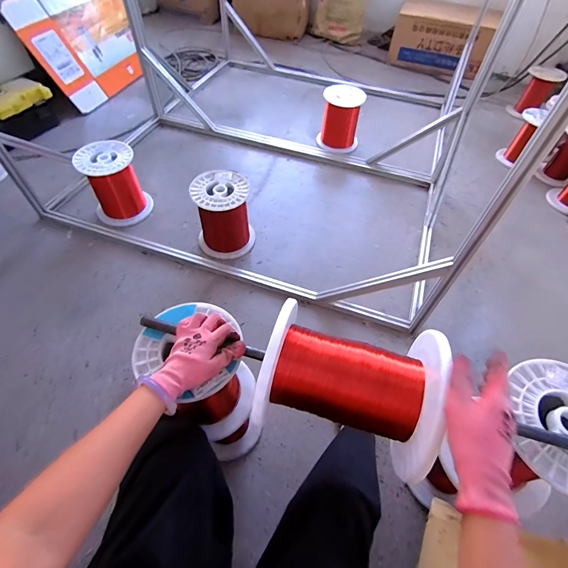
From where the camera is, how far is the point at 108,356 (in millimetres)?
975

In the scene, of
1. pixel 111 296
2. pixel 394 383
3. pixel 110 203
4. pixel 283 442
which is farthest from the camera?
pixel 110 203

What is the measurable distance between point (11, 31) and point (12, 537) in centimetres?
207.7

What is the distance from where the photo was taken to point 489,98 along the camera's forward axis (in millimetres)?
2033

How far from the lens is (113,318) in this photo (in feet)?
3.42

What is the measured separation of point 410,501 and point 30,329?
115.3cm

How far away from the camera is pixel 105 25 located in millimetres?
1861

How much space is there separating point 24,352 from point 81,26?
172.3cm

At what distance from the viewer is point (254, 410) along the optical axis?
16.98 inches

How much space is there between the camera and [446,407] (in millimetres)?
360

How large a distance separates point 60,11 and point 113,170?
115.5 cm

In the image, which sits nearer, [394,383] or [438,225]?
[394,383]

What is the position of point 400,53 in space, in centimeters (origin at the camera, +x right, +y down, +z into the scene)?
(75.7, -148.7, 215.8)

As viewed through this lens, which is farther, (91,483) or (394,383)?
(394,383)

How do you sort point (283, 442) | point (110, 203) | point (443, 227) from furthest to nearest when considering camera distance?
point (443, 227), point (110, 203), point (283, 442)

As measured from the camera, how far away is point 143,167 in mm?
1549

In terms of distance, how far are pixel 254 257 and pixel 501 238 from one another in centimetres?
106.9

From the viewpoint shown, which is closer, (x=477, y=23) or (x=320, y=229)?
(x=320, y=229)

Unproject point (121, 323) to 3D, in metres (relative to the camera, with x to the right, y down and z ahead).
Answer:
(-0.498, 0.121, 1.029)

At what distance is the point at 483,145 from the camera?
5.548ft

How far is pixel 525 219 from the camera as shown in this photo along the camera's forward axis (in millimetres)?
1424

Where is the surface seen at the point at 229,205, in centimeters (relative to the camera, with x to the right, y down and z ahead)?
(-17.2, -24.7, 106.0)

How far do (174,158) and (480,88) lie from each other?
50.63 inches
